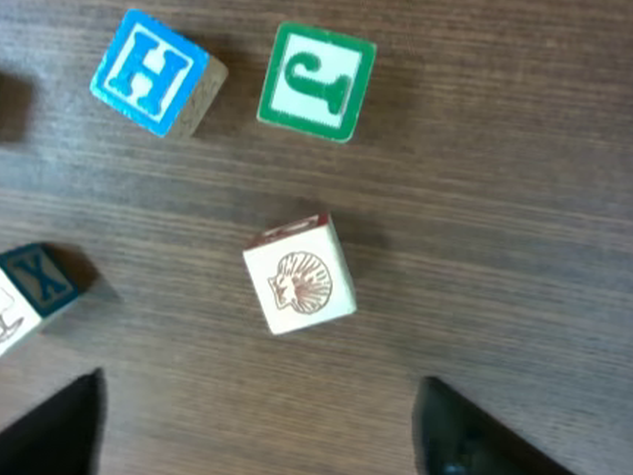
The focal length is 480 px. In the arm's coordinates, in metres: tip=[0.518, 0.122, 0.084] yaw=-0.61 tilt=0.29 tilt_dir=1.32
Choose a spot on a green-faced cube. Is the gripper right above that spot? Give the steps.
Green-faced cube: at (321, 59)
Spot straight below the gripper: (281, 300)
Error right in the picture ≈ 0.012 m
Error up in the picture ≈ 0.075 m
Picture right, in the arm's axes = (cos(yaw), sin(yaw)) = (cos(-0.61), sin(-0.61)) = (0.820, -0.573)
Picture up, in the arm's axes = (-sin(yaw), cos(yaw)) = (0.573, 0.820)
Move = error right × picture right + error up × picture up = 0.012 × (0.820, -0.573) + 0.075 × (0.573, 0.820) = (0.053, 0.055) m
Goal = tip + move = (0.518, 0.122) + (0.053, 0.055) = (0.571, 0.177) m
Length of the move = √(0.053² + 0.055²) = 0.076 m
Lined up (within 0.02 m)? 0.076 ≥ 0.02, so no
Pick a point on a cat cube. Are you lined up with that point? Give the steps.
Cat cube: at (16, 293)
Spot straight below the gripper: (281, 300)
Error right in the picture ≈ -0.095 m
Error up in the picture ≈ -0.003 m
Picture right, in the arm's axes = (cos(yaw), sin(yaw)) = (cos(-0.61), sin(-0.61)) = (0.820, -0.573)
Picture up, in the arm's axes = (-sin(yaw), cos(yaw)) = (0.573, 0.820)
Move = error right × picture right + error up × picture up = -0.095 × (0.820, -0.573) + (-0.003) × (0.573, 0.820) = (-0.080, 0.052) m
Goal = tip + move = (0.518, 0.122) + (-0.080, 0.052) = (0.438, 0.174) m
Length of the move = √((-0.080)² + 0.052²) = 0.095 m
Lined up (within 0.02 m)? 0.095 ≥ 0.02, so no
